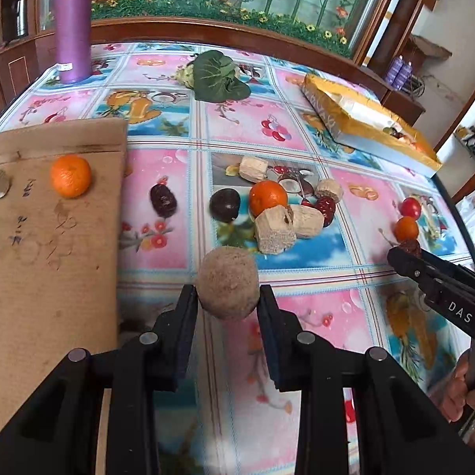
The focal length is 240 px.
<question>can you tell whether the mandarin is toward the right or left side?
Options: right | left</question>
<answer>left</answer>
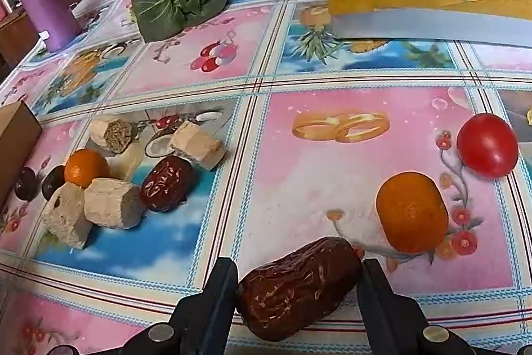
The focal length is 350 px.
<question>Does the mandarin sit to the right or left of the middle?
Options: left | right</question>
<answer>right</answer>
